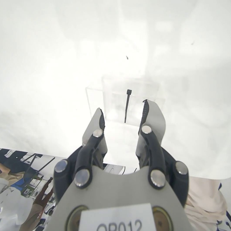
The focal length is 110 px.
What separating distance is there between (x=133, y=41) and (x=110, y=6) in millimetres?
39

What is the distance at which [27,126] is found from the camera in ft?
1.044

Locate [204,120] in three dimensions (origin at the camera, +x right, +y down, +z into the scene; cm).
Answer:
(14.1, 0.7, 14.5)

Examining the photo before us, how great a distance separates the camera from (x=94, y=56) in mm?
133

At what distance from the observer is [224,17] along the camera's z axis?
76mm

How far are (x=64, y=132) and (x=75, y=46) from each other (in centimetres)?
22.2

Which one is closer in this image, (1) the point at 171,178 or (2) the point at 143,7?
(1) the point at 171,178

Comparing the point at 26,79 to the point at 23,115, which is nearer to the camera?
the point at 26,79

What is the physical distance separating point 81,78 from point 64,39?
53mm

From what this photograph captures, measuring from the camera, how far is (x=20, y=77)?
0.197 m

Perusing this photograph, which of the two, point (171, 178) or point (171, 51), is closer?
point (171, 178)

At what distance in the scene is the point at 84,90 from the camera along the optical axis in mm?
175

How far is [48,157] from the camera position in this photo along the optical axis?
2655 mm

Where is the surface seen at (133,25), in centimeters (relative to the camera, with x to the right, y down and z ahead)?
(2.0, -9.8, 10.0)

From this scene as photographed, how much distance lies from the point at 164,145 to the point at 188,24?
19.8cm

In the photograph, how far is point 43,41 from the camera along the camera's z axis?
14.0 cm

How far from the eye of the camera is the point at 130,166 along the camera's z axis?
0.301 meters
